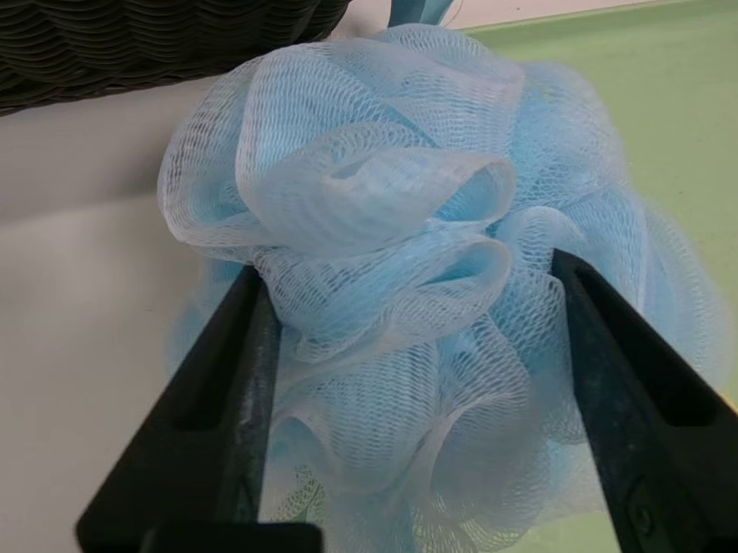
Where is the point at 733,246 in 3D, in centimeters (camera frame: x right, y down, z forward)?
(15.7, -1.3, 23.0)

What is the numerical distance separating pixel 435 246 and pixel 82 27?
129 millimetres

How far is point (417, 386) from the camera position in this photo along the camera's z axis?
0.357ft

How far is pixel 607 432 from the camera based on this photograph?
0.309 ft

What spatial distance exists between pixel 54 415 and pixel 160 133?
0.11 metres

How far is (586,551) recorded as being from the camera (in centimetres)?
18.8

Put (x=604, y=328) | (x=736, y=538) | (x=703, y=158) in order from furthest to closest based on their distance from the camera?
(x=703, y=158)
(x=604, y=328)
(x=736, y=538)

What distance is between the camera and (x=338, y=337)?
110mm

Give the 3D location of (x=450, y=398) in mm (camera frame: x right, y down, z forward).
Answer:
(17, 25, 110)

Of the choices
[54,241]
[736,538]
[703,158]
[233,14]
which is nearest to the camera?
[736,538]

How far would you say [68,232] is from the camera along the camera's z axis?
200 millimetres

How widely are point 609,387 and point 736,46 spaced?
256 mm

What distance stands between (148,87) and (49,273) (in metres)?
0.08

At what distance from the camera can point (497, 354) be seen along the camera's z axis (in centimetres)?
11.0

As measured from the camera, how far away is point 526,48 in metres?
0.24

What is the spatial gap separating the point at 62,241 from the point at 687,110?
0.27 meters

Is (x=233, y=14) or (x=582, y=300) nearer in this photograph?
(x=582, y=300)

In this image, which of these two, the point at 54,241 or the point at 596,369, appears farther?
the point at 54,241

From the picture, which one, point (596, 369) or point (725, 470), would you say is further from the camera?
point (596, 369)

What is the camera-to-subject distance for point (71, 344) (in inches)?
7.44

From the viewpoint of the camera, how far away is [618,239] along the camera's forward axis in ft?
0.41

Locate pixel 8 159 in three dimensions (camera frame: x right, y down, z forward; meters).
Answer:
(-0.140, -0.045, 0.206)

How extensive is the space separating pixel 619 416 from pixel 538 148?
6.6 centimetres
